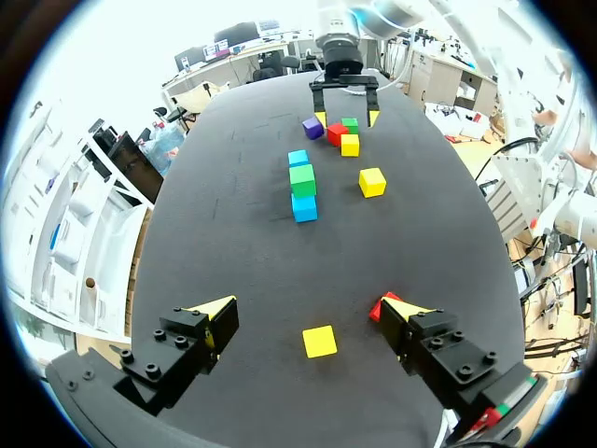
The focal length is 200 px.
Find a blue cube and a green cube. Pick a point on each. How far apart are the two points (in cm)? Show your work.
Blue cube: pixel (305, 205), depth ~ 25.3 cm
Green cube: pixel (301, 175), depth ~ 24.1 cm
Gap in the image plane ~ 3.8 cm
Depth gap = 25.3 - 24.1 = 1.2 cm
Distance = sqrt(gap in the image plane**2 + depth gap**2) = sqrt(3.8**2 + 1.2**2) = 4.0 cm
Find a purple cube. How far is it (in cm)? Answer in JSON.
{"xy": [313, 128], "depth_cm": 34.4}
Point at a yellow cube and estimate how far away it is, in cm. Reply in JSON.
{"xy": [371, 181], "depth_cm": 26.1}
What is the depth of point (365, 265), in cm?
23.7
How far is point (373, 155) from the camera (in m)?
0.327
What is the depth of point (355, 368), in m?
0.178
